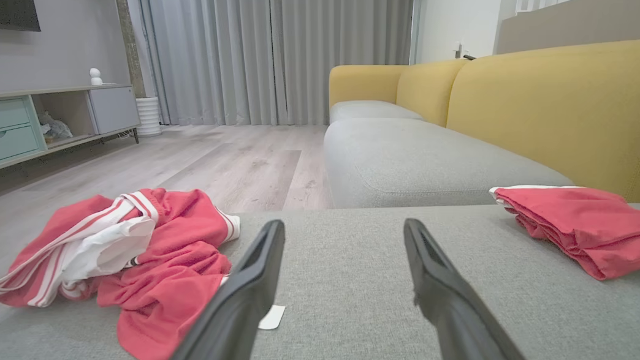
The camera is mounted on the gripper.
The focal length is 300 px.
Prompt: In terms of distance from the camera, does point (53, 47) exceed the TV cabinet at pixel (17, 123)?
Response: yes

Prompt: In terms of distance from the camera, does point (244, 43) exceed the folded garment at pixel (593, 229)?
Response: yes

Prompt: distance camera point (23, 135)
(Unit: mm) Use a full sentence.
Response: In camera coordinates, point (23, 135) has a depth of 1717 millimetres.

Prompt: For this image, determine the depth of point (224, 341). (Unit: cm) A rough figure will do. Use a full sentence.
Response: Point (224, 341) is at a depth of 6 centimetres.

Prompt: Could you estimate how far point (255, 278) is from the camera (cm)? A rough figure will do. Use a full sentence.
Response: The camera is separated from point (255, 278) by 8 centimetres.

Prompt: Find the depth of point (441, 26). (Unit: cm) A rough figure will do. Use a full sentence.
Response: Point (441, 26) appears at a camera distance of 257 centimetres.

